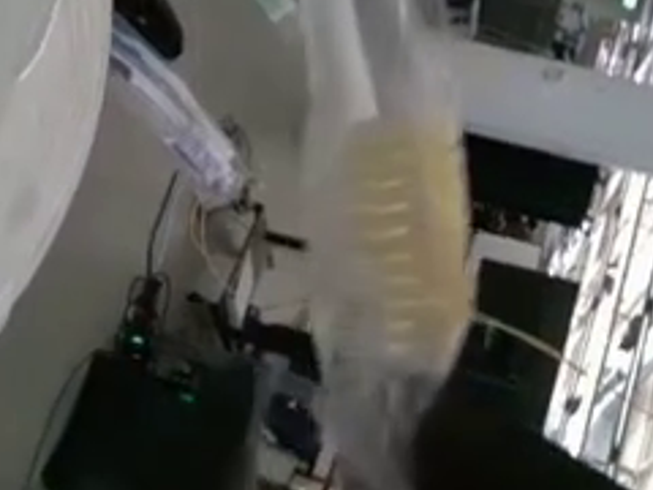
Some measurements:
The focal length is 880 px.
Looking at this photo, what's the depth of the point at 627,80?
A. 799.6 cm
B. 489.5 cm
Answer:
B.
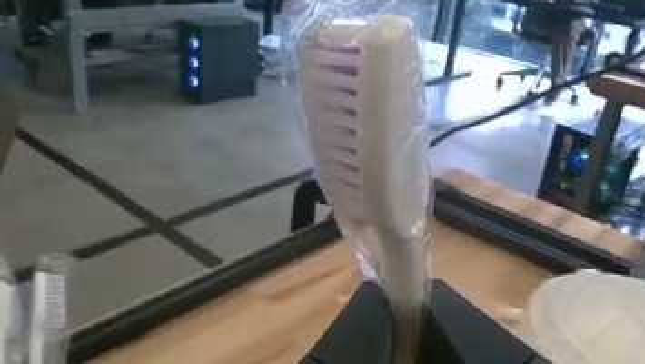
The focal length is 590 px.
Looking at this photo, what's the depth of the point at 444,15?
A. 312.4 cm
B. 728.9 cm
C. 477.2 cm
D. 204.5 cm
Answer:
C.
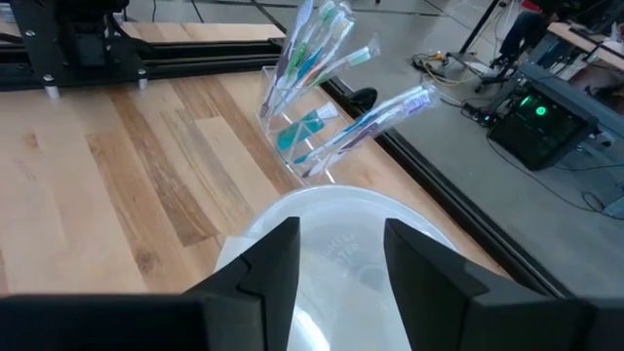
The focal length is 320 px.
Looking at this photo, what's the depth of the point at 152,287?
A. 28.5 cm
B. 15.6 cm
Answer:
A.
